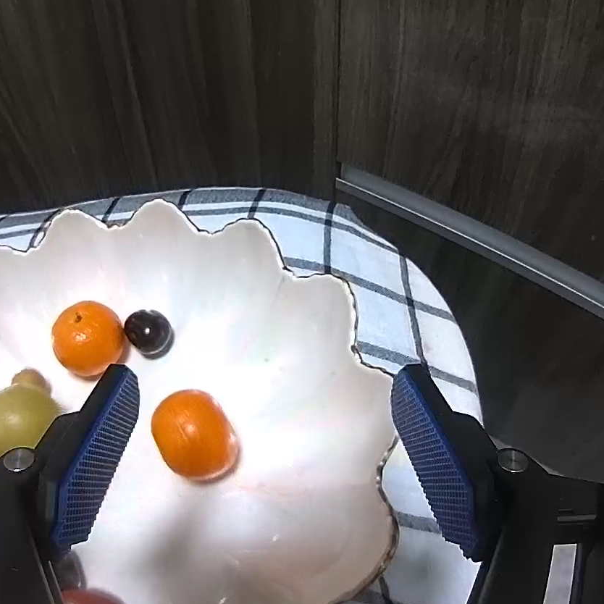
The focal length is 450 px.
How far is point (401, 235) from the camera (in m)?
0.49
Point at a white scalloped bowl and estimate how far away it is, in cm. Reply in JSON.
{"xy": [228, 574], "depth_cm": 16.5}
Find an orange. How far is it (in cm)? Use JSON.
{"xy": [87, 332], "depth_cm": 23.7}
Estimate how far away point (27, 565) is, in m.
0.05
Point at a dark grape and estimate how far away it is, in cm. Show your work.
Pixel: (148, 329)
Edges: (132, 314), (167, 350)
Apparent size = sqrt((167 - 132)**2 + (350 - 314)**2) = 50 px
Physical size ~ 3.0 cm
Distance from the camera = focal length * physical size / apparent size = 450 * 3.0 / 50 = 27.0 cm
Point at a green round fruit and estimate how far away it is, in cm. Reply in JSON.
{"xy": [19, 414], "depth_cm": 18.2}
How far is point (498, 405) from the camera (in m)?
0.52
